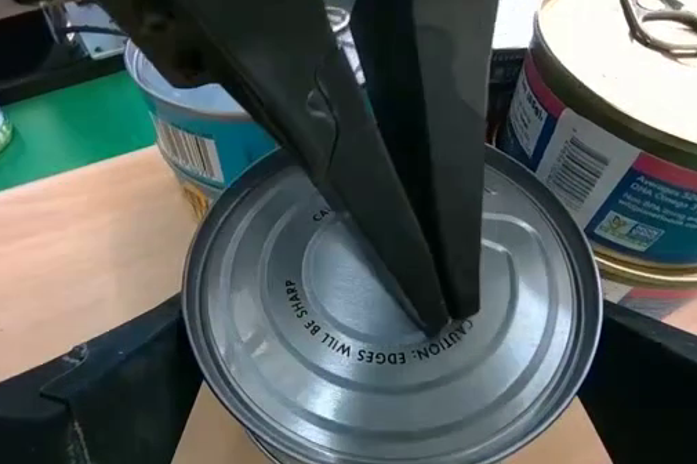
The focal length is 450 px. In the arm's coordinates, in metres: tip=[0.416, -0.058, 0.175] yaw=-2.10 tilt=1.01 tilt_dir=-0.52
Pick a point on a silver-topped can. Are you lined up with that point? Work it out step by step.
Silver-topped can: at (272, 314)
Where the gripper would land if lowered straight down: (394, 314)
Offset right in the image ~ -0.026 m
Offset up in the image ~ -0.012 m
Image right, in the arm's axes = (cos(yaw), sin(yaw)) = (cos(-2.10), sin(-2.10)) = (-0.505, -0.863)
Image up, in the arm's axes = (-sin(yaw), cos(yaw)) = (0.863, -0.505)
Move = offset right * image right + offset up * image up = -0.026 * (-0.505, -0.863) + (-0.012) * (0.863, -0.505) = (0.003, 0.028) m
Goal = tip + move = (0.416, -0.058) + (0.003, 0.028) = (0.419, -0.030) m
Distance to move = sqrt(0.003**2 + 0.028**2) = 0.028 m
Lined up (within 0.02 m)? 0.028 >= 0.02, so no
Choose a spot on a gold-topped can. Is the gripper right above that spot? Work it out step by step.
Gold-topped can: at (663, 127)
Where the gripper would land if lowered straight down: (394, 314)
Offset right in the image ~ 0.052 m
Offset up in the image ~ 0.021 m
Image right, in the arm's axes = (cos(yaw), sin(yaw)) = (cos(-2.10), sin(-2.10)) = (-0.505, -0.863)
Image up, in the arm's axes = (-sin(yaw), cos(yaw)) = (0.863, -0.505)
Move = offset right * image right + offset up * image up = 0.052 * (-0.505, -0.863) + 0.021 * (0.863, -0.505) = (-0.008, -0.055) m
Goal = tip + move = (0.416, -0.058) + (-0.008, -0.055) = (0.408, -0.113) m
Distance to move = sqrt((-0.008)**2 + (-0.055)**2) = 0.056 m
Lined up (within 0.02 m)? 0.056 >= 0.02, so no
